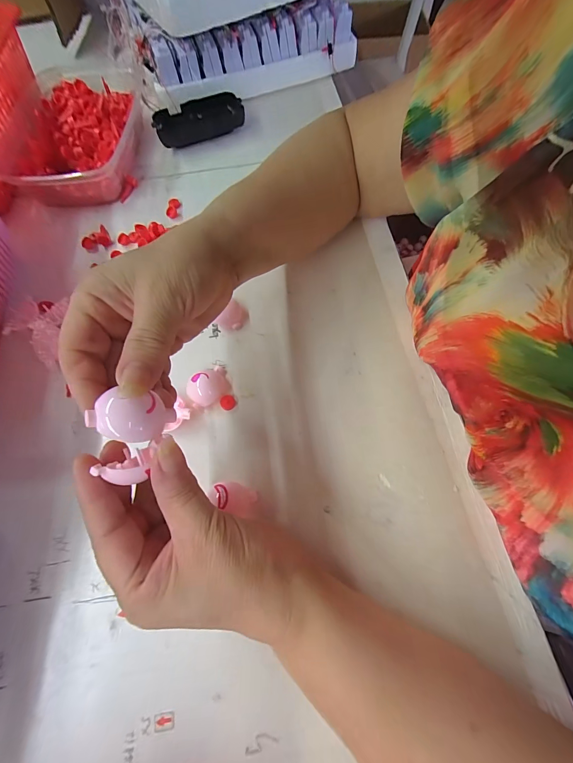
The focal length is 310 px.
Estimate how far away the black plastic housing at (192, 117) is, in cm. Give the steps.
Endpoints: (156, 133), (244, 107)
Physical span ≈ 11.7 cm
Span in the image = sqrt((244 - 156)^2 + (133 - 107)^2) = 92 px
Distance = focal length * physical span / span in the image = 310 * 11.7 / 92 = 39.4 cm
